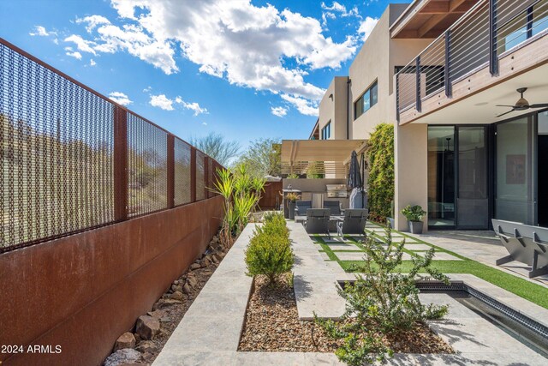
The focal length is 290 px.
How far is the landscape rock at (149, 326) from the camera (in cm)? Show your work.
Edges: (135, 327), (160, 327)
Physical size ≈ 28.4 cm
Size in the image = 160 - 135 = 25 px
Depth = focal length * physical size / size in the image = 290 * 28.4 / 25 = 329.4 cm
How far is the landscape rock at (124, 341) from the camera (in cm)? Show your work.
Edges: (115, 341), (136, 341)
Physical size ≈ 20.9 cm
Size in the image = 136 - 115 = 21 px
Depth = focal length * physical size / size in the image = 290 * 20.9 / 21 = 288.6 cm
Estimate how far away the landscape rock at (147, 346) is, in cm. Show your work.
Edges: (136, 347), (157, 349)
Physical size ≈ 21.3 cm
Size in the image = sqrt((157 - 136)^2 + (349 - 347)^2) = 21 px
Depth = focal length * physical size / size in the image = 290 * 21.3 / 21 = 294.1 cm
